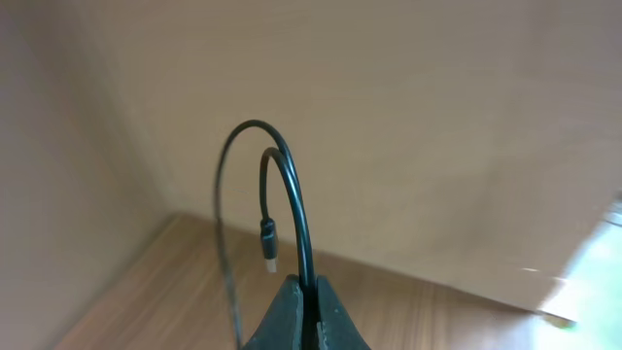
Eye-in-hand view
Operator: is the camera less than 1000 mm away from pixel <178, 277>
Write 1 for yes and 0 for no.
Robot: 1
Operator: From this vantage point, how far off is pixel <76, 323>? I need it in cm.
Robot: About 61.2 cm
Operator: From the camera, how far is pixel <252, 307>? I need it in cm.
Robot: About 60.0 cm
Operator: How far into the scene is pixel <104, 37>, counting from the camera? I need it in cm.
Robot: About 52.2 cm
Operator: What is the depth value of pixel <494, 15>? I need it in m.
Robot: About 0.295 m
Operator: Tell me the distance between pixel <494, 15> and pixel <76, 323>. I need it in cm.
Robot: About 83.3 cm
